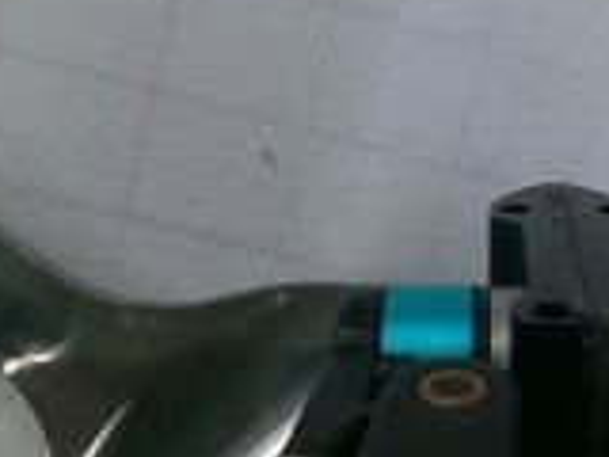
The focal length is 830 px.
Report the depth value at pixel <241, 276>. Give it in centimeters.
About 13.6 cm
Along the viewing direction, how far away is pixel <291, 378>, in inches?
About 4.2 in
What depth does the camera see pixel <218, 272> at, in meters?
About 0.136 m
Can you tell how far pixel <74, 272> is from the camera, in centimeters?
About 13.8 cm
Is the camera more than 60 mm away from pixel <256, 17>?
Yes
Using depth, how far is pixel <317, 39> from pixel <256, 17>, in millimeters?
About 10 mm
